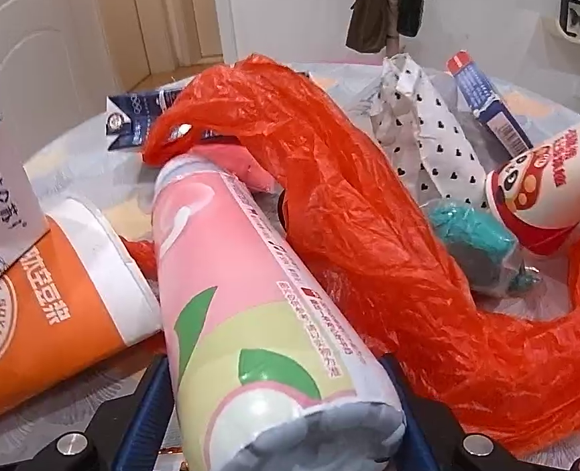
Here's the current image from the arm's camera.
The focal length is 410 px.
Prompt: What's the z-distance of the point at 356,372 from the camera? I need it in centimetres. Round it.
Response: 8 centimetres

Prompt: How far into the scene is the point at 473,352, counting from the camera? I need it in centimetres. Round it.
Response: 10 centimetres

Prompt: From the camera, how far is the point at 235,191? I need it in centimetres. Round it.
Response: 14 centimetres

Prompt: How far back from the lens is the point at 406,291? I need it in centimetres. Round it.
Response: 11 centimetres

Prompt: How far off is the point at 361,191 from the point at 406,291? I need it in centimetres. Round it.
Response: 3 centimetres

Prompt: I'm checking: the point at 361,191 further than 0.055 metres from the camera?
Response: yes

